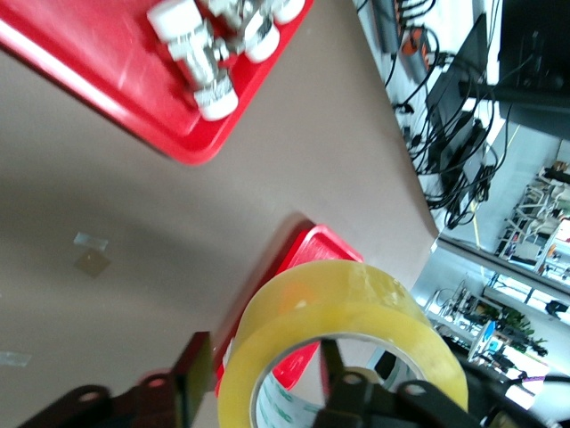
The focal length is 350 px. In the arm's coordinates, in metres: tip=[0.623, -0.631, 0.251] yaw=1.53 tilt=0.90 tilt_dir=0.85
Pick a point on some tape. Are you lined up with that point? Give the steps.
Tape: at (317, 300)
Spot straight below the gripper: (262, 345)
Gap right in the image ≈ 0.026 m
Gap up in the image ≈ 0.019 m
Image right, in the arm's axes = (cos(yaw), sin(yaw)) = (cos(1.53), sin(1.53)) = (0.041, 0.999)
Image up, in the arm's axes = (-sin(yaw), cos(yaw)) = (-0.999, 0.041)
Move = gap right × image right + gap up × image up = 0.026 × (0.041, 0.999) + 0.019 × (-0.999, 0.041) = (-0.018, 0.027) m
Goal = tip + move = (0.623, -0.631) + (-0.018, 0.027) = (0.605, -0.604) m
Distance to move = √((-0.018)² + 0.027²) = 0.032 m
Lined up (within 0.02 m)? 0.032 ≥ 0.02, so no
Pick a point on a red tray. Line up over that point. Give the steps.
Red tray: at (98, 48)
Spot straight below the gripper: (262, 345)
Gap right in the image ≈ 0.048 m, after correcting for the viewing angle (in raw pixels, the point is left of the landing spot)
Gap up in the image ≈ 0.101 m
Image right, in the arm's axes = (cos(yaw), sin(yaw)) = (cos(1.53), sin(1.53)) = (0.041, 0.999)
Image up, in the arm's axes = (-sin(yaw), cos(yaw)) = (-0.999, 0.041)
Move = gap right × image right + gap up × image up = 0.048 × (0.041, 0.999) + 0.101 × (-0.999, 0.041) = (-0.099, 0.052) m
Goal = tip + move = (0.623, -0.631) + (-0.099, 0.052) = (0.524, -0.579) m
Distance to move = √((-0.099)² + 0.052²) = 0.112 m
Lined up before the move (within 0.02 m)? 0.112 ≥ 0.02, so no
